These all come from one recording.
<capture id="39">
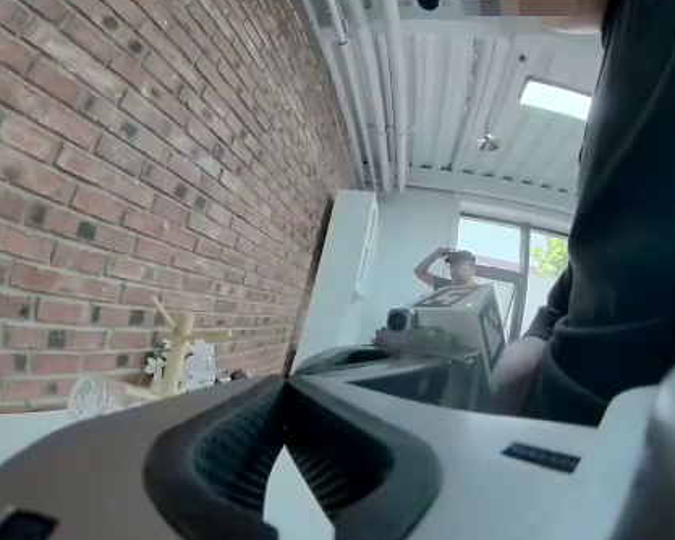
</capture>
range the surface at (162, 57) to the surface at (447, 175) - 121 inches
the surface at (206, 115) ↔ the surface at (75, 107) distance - 14 inches
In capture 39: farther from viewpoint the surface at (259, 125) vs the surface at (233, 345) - the surface at (233, 345)
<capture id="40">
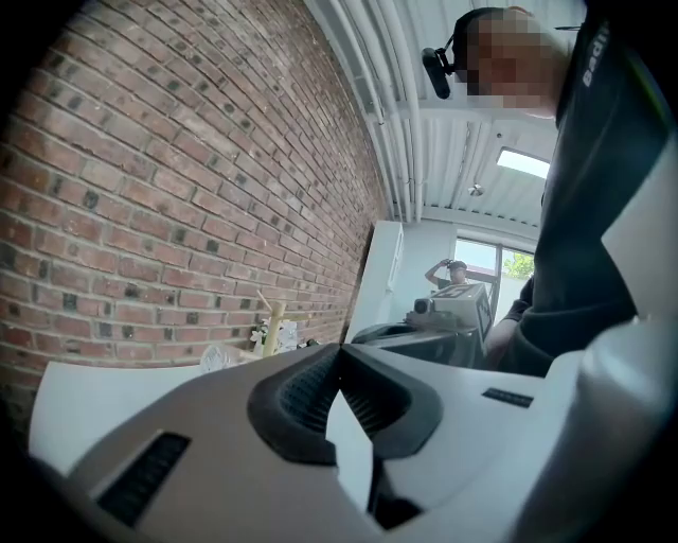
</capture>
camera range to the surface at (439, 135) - 50 inches
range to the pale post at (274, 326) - 11 inches
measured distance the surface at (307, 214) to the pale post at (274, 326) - 25 inches
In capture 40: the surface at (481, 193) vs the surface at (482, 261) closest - the surface at (481, 193)
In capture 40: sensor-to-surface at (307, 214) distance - 31 inches
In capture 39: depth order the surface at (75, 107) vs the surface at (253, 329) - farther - the surface at (253, 329)
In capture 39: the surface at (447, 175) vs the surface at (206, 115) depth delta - 90 inches
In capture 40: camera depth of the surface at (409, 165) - 61 inches
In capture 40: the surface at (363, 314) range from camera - 58 inches
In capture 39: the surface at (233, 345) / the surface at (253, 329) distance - 6 inches
